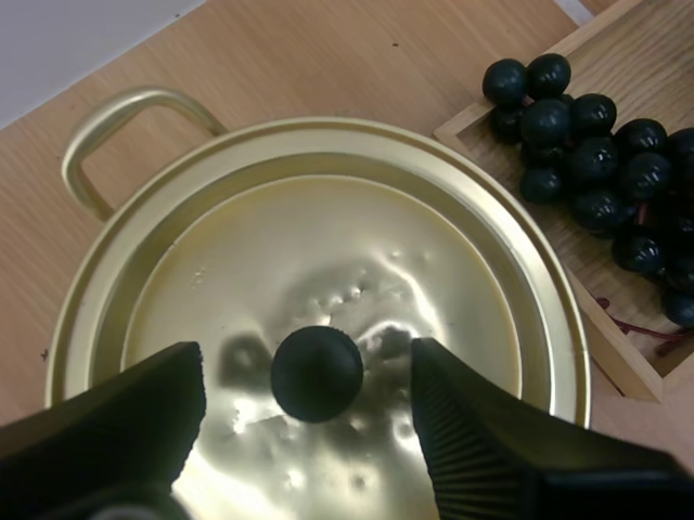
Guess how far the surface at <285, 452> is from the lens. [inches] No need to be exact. about 5in
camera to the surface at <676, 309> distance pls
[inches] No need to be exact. about 7in
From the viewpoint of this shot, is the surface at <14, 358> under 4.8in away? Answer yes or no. no
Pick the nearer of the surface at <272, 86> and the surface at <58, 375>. the surface at <58, 375>
